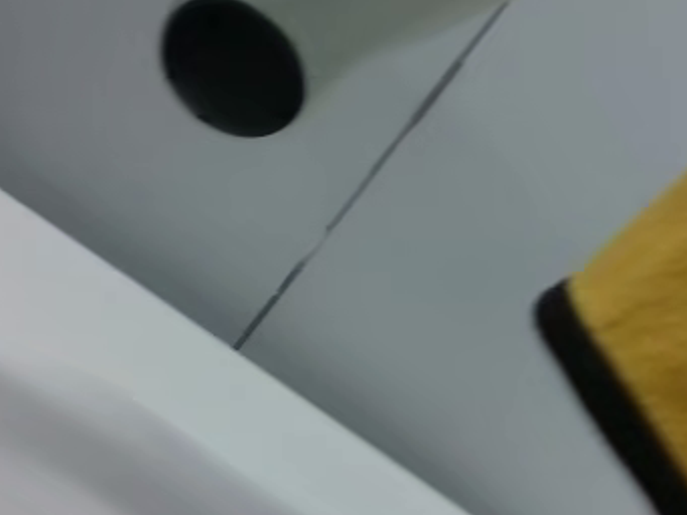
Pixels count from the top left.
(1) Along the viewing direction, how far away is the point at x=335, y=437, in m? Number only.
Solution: 0.714
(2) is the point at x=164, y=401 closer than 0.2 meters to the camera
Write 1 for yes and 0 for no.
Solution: 0
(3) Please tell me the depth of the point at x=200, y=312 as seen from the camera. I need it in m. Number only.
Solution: 0.754
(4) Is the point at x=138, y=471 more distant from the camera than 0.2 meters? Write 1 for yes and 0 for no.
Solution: 1
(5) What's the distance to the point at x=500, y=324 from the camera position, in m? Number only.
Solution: 0.757
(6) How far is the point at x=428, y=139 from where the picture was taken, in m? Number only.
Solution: 0.729
